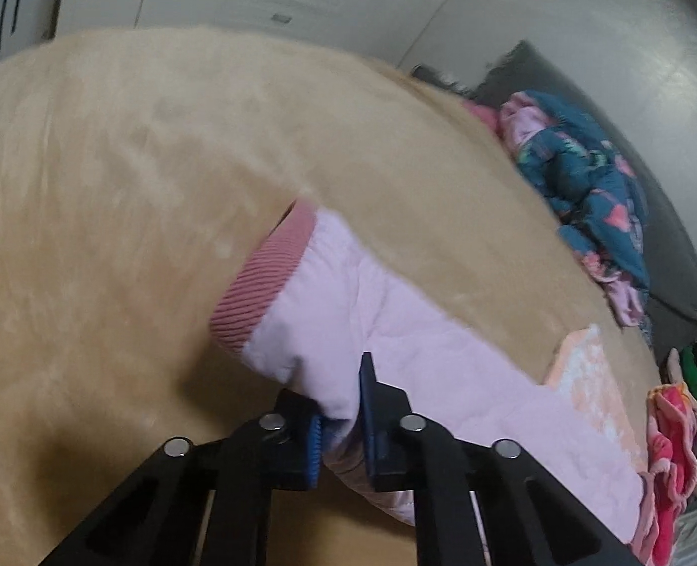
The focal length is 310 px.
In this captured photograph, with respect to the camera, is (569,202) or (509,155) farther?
(509,155)

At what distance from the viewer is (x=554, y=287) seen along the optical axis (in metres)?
0.491

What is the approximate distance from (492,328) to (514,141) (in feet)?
3.863

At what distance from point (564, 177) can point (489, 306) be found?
0.976m

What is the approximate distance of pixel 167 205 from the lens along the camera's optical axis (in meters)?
0.192

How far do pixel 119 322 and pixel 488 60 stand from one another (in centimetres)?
243.3

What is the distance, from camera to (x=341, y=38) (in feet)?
5.223

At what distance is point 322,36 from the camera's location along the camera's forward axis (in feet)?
4.934

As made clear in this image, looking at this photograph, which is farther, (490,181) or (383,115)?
(490,181)

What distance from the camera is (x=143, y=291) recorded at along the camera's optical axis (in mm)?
152

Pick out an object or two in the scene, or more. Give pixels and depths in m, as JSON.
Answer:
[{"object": "tan bed", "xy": [91, 220], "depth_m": 0.153}]

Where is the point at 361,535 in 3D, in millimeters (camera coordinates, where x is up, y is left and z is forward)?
(-139, -8, 127)

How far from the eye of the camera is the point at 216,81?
1.068 ft

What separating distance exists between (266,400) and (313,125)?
339 mm

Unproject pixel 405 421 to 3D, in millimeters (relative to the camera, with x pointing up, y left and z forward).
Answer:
(-38, -16, 79)

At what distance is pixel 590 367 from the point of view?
39.6 cm

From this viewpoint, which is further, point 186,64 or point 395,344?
point 186,64

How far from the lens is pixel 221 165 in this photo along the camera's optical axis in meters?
0.240
